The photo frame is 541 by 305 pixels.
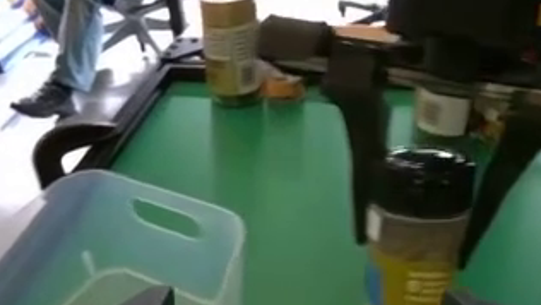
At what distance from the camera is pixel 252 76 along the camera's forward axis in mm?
570

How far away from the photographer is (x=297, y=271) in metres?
0.39

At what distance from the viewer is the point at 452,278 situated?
0.828ft

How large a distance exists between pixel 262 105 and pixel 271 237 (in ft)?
0.66

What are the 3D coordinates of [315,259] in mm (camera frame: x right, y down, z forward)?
(32, 77, 394)

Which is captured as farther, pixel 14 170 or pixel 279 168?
pixel 14 170

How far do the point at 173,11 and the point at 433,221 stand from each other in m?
2.16

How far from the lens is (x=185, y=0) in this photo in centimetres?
233.3

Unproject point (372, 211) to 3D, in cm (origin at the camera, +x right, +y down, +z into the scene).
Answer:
(4.6, 2.7, 25.0)

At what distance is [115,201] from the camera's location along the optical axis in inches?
14.25

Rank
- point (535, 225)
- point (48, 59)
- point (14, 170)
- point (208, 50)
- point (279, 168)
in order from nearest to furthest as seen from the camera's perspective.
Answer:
point (535, 225), point (279, 168), point (208, 50), point (14, 170), point (48, 59)

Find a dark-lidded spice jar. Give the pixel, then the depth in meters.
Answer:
[411,259], 0.243 meters

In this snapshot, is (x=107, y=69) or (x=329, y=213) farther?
(x=107, y=69)

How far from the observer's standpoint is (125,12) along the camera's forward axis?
8.079ft

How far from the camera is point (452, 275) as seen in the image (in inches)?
9.87

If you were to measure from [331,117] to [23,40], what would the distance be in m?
2.73

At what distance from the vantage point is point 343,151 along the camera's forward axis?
1.652 feet

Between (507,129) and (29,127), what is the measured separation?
2291 millimetres
